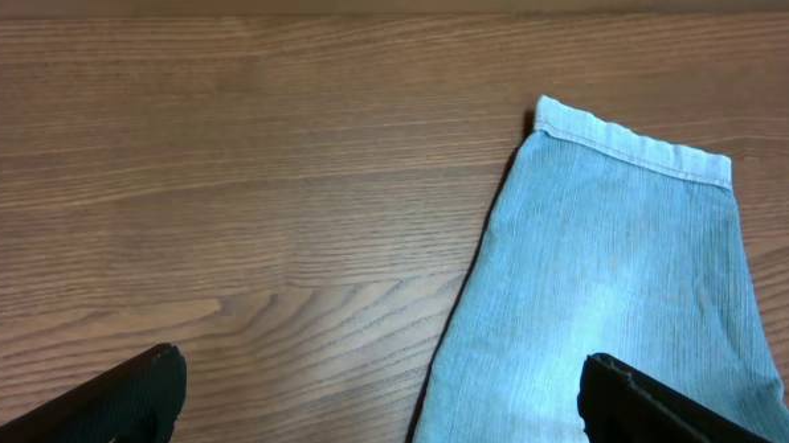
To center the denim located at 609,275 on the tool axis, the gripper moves 183 mm to the right and 125 mm down.
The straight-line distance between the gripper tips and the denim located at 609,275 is 314 mm.
